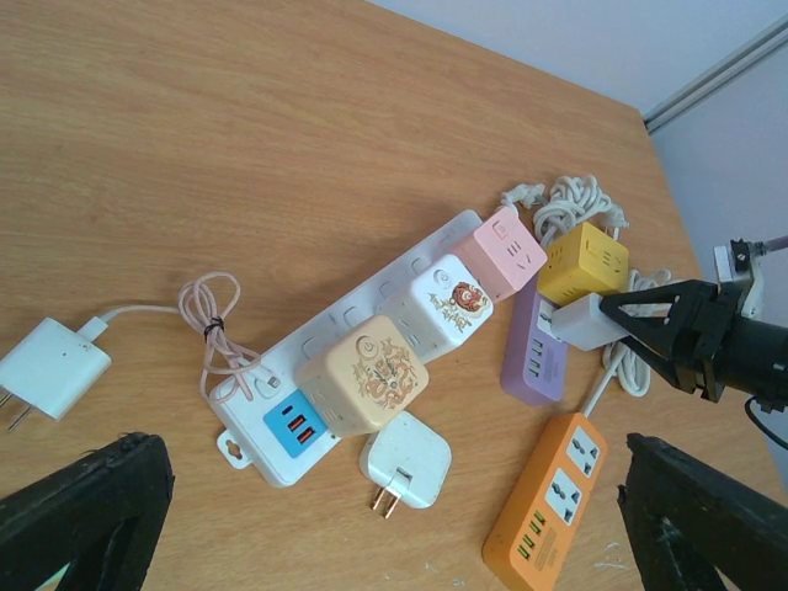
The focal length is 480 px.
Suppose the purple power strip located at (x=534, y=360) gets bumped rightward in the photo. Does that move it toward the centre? No.
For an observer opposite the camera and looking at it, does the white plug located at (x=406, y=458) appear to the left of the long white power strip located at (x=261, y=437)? Yes.
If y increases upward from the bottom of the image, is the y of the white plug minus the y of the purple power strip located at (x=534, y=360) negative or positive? Negative.
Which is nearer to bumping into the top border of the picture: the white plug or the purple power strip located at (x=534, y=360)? The purple power strip.
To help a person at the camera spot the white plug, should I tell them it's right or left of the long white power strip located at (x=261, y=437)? Right.
